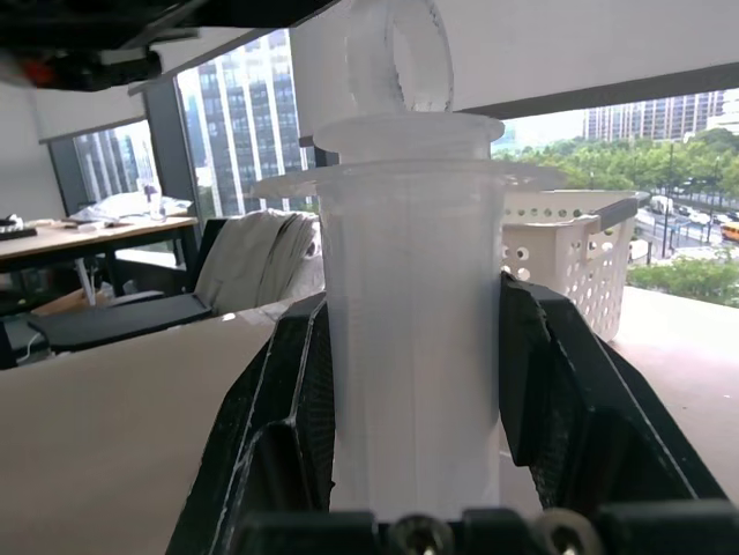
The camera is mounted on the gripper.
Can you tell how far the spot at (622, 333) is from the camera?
The spot at (622, 333) sits about 0.420 meters away.

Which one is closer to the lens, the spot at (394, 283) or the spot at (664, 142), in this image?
The spot at (394, 283) is nearer the lens.

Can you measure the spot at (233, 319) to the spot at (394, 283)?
Approximately 0.530 meters.

